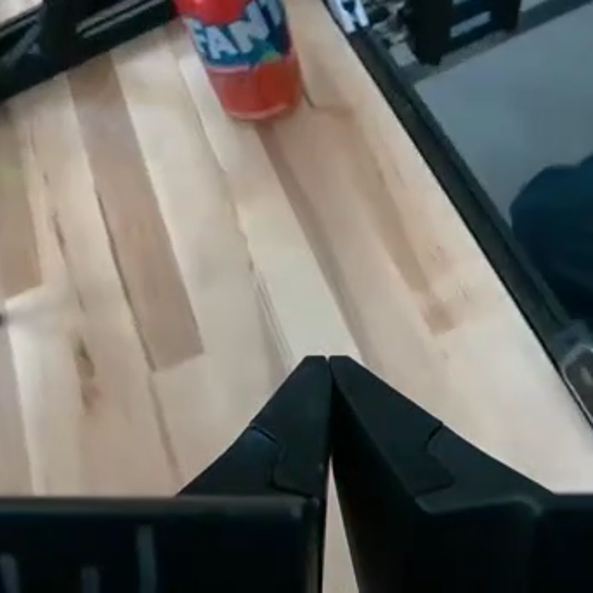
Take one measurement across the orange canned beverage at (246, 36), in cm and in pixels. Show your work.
True size ≈ 6.0 cm
Opposite edges: (197, 50), (288, 26)
Size in pixels = √((288 − 197)² + (50 − 26)²) = 94 px
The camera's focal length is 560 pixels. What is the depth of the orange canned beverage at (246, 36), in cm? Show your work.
Distance from the camera = focal length × true size ÷ size in pixels = 560 × 6.0 ÷ 94 = 35.7 cm
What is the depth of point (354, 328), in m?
0.34
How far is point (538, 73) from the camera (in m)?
1.43
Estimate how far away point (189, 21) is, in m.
0.34
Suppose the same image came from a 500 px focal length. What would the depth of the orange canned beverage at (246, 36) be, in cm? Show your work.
Distance from the camera = focal length × true size ÷ size in pixels = 500 × 6.0 ÷ 94 = 31.9 cm
